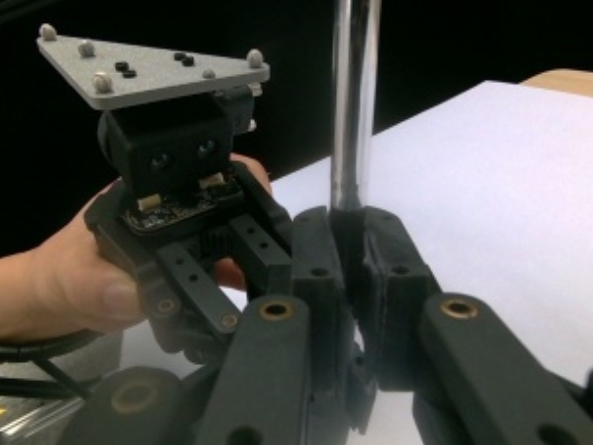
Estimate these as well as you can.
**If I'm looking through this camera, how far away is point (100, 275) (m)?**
0.163

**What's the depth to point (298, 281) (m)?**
0.079

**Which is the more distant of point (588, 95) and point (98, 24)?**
point (98, 24)

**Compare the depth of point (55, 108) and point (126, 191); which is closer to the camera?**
point (126, 191)

